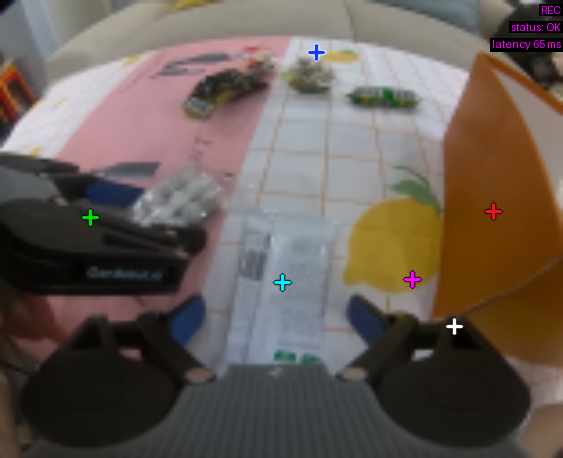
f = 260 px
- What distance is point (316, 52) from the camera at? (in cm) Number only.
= 34.9
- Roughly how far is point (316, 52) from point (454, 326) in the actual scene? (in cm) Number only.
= 43.0
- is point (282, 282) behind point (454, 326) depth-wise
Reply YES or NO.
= YES
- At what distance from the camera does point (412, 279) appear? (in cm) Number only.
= 16.4
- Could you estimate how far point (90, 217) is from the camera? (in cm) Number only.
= 10.0
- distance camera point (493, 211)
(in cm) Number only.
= 10.7
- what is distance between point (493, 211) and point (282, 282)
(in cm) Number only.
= 13.5
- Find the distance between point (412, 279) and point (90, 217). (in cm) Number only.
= 19.5
